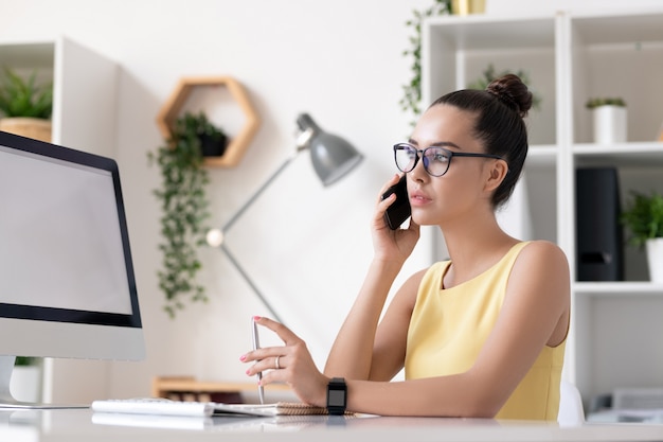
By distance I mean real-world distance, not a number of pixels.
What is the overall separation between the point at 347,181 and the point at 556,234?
2.39 ft

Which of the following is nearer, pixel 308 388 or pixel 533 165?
pixel 308 388

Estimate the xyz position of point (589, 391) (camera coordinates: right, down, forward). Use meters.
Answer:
(0.79, 0.52, 3.19)

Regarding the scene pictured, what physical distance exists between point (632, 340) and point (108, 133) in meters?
1.93

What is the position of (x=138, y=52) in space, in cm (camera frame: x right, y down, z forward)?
(-70, -61, 379)

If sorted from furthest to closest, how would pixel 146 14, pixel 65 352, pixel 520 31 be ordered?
pixel 146 14, pixel 520 31, pixel 65 352

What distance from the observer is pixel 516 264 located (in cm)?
160

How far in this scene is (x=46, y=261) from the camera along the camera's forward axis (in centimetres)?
170

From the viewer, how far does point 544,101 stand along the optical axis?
11.0ft

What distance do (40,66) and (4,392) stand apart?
2336mm

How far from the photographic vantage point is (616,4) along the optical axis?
3.35 m

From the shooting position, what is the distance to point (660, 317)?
3219 mm

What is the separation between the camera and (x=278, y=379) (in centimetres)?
138

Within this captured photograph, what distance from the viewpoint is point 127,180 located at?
12.3 ft

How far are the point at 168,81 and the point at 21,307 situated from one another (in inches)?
87.2

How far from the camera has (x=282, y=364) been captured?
4.60 feet

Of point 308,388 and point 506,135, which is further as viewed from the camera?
point 506,135

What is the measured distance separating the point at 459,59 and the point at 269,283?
0.99 metres

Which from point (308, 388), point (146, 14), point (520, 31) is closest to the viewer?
point (308, 388)

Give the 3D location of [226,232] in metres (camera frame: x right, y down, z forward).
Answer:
(-0.37, 0.04, 3.66)

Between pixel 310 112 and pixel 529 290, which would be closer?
pixel 529 290

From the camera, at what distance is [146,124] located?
378cm

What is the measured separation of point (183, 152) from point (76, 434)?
2753 millimetres
